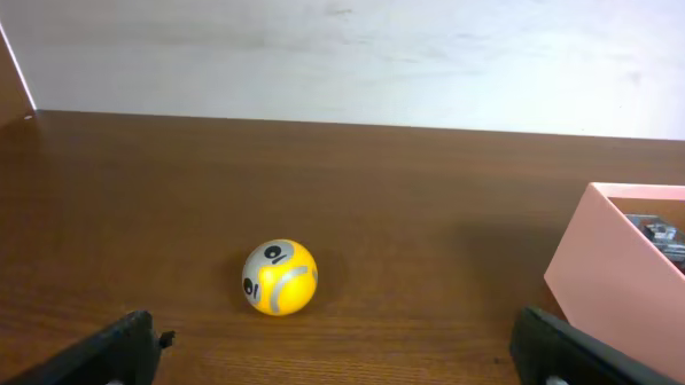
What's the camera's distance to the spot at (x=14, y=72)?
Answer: Somewhere near 598 mm.
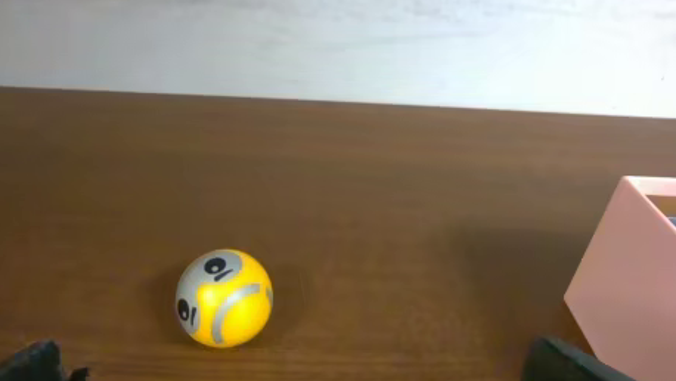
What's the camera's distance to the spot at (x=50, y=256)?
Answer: Somewhere near 346 mm.
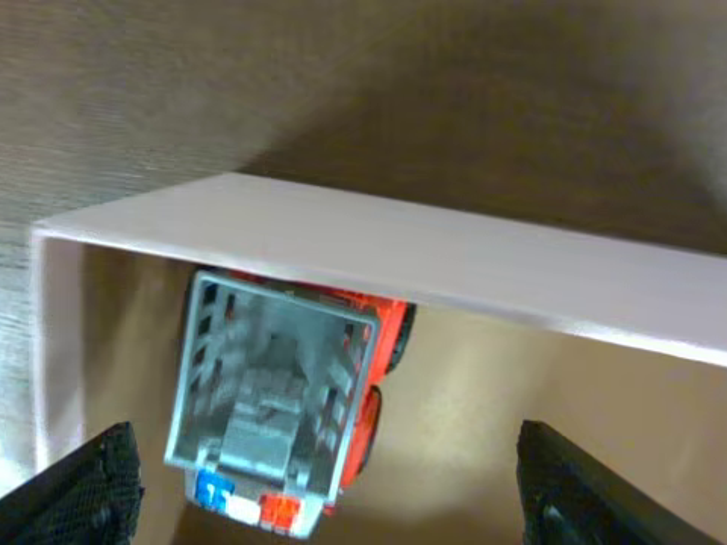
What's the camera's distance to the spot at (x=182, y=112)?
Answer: Somewhere near 170 mm.
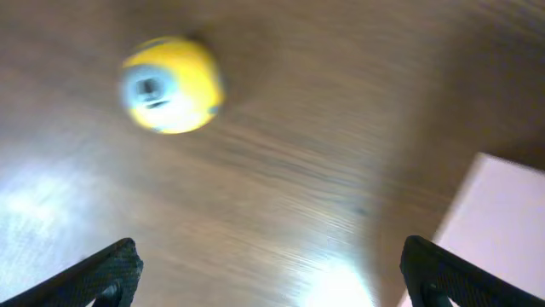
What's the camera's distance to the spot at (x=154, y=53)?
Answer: Somewhere near 154 mm.
